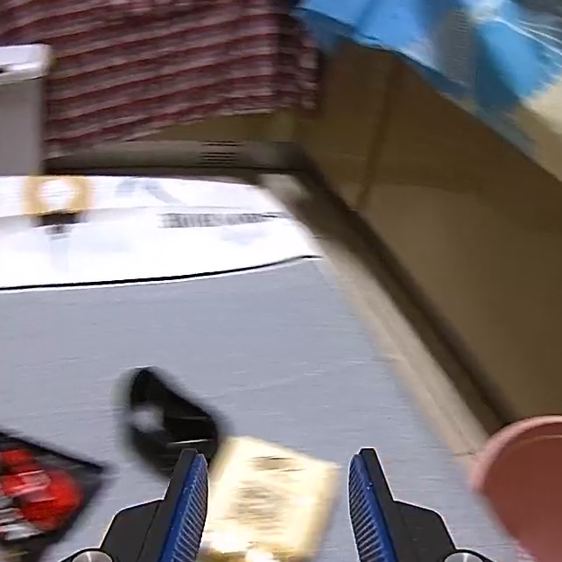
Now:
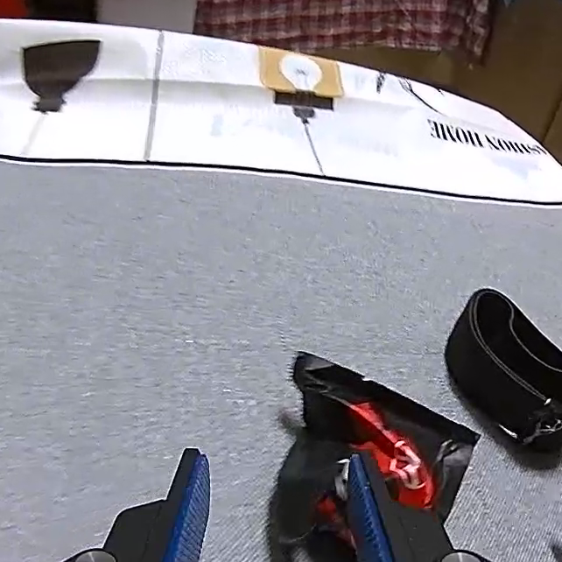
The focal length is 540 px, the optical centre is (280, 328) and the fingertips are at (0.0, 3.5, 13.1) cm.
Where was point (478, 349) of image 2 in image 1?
[126, 411]
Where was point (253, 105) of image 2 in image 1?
[16, 231]
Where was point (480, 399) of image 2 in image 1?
[129, 444]
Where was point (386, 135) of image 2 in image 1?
[122, 235]
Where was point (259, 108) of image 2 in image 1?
[20, 233]
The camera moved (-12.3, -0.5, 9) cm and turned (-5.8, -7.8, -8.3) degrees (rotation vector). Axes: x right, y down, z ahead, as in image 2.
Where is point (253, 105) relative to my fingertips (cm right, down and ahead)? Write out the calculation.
In image 1: (16, 231)
Lens distortion: too large to triangulate
Depth ≈ 32.1 cm
Right of the camera ≈ -1.7 cm
Down from the camera ≈ -14.1 cm
Offset = (right, down, depth) - fingertips = (-1.7, -14.1, 32.1) - (0.0, 3.5, 13.1) = (-1.7, -17.6, 19.0) cm
If I closed now, would that point be between the fingertips? no
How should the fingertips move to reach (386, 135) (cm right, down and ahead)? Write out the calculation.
In image 1: (122, 235)
Lens distortion: too large to triangulate
Depth ≈ 33.2 cm
Right of the camera ≈ 6.9 cm
Down from the camera ≈ -12.6 cm
Offset = (right, down, depth) - fingertips = (6.9, -12.6, 33.2) - (0.0, 3.5, 13.1) = (6.9, -16.1, 20.1) cm
If I closed now, would that point be between the fingertips? no
